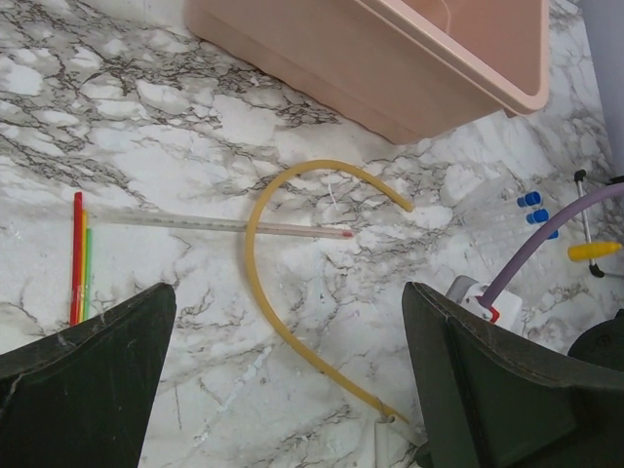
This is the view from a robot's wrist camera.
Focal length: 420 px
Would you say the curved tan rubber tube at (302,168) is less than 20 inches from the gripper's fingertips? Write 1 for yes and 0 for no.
1
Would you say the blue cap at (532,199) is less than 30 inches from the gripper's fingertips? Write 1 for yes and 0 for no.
1
